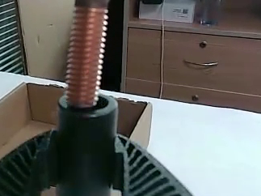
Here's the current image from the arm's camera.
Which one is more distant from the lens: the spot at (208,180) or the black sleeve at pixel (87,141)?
The spot at (208,180)
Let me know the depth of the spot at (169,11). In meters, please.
Approximately 1.738 m
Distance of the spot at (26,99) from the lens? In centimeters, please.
Approximately 41.1 cm
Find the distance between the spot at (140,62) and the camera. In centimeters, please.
Approximately 176.5 cm
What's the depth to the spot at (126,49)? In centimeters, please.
Approximately 174.6 cm
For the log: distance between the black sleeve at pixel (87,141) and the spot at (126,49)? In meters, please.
Approximately 1.644 m
